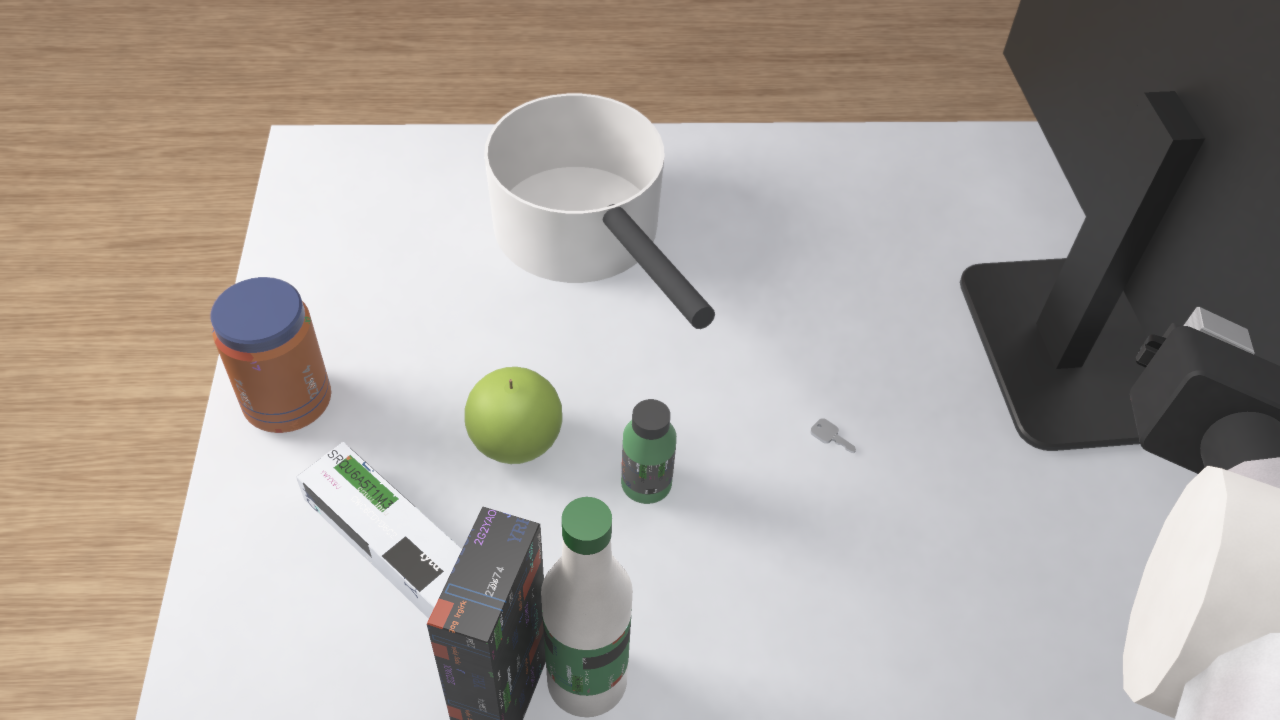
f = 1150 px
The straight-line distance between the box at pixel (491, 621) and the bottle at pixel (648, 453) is 25.8 cm.
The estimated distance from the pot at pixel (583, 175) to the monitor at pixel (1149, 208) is 55.3 cm.
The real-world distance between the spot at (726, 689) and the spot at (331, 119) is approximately 183.0 cm.
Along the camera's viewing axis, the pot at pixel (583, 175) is 119.8 cm out.
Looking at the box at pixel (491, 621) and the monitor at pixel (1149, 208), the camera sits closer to the box.
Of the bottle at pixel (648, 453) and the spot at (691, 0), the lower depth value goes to the bottle at pixel (648, 453).
